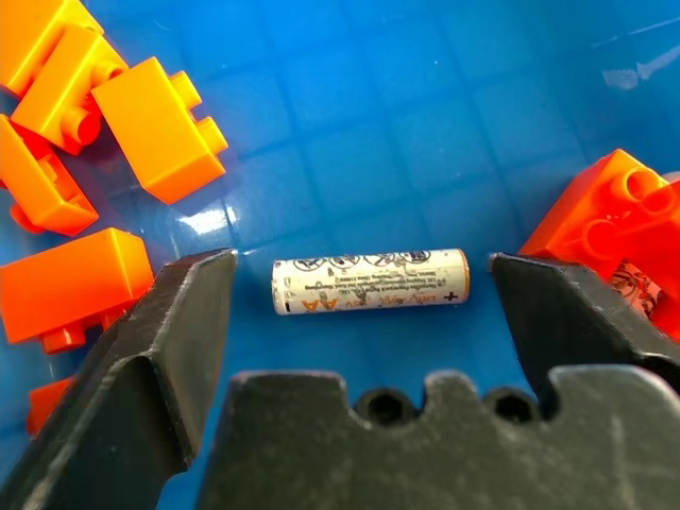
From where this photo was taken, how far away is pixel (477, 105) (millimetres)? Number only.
122
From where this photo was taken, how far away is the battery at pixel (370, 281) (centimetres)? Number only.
10.2
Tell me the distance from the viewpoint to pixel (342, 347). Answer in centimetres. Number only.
11.0
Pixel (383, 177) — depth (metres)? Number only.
0.118
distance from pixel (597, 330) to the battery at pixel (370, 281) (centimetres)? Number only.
4.9
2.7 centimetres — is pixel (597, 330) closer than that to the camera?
no
